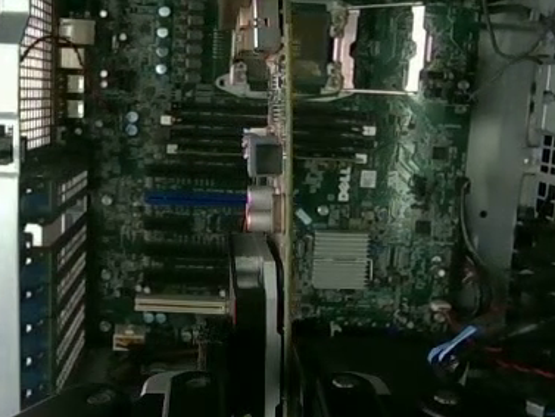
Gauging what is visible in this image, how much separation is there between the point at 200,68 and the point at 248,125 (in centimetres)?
5.5

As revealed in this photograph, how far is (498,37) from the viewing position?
452mm

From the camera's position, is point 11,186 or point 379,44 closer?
point 11,186

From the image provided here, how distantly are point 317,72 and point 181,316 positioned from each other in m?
0.214

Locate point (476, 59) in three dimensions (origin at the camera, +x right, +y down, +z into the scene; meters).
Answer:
(0.148, -0.112, 0.439)

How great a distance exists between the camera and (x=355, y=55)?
1.406 ft

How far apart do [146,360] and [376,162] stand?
22.5 centimetres

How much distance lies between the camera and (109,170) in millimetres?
430

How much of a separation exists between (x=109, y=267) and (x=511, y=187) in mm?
325

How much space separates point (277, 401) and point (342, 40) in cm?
32.9

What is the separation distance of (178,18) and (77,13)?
73 millimetres

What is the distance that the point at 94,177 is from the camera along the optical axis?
429 mm

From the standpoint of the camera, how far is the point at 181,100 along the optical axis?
424 millimetres

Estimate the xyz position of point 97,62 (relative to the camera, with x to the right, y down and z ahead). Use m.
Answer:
(-0.132, -0.107, 0.410)

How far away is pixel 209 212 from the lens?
1.455 feet

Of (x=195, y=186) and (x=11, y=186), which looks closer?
(x=11, y=186)

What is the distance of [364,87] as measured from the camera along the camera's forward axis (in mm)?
436

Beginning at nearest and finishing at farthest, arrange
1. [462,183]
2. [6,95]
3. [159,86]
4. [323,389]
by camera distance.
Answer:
[323,389], [6,95], [159,86], [462,183]

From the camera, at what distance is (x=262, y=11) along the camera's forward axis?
5.65 inches

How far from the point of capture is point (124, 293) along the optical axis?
0.450 meters

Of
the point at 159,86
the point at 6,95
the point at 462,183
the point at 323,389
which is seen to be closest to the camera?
the point at 323,389

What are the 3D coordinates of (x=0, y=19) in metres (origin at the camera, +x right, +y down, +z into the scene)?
(-0.138, -0.094, 0.272)
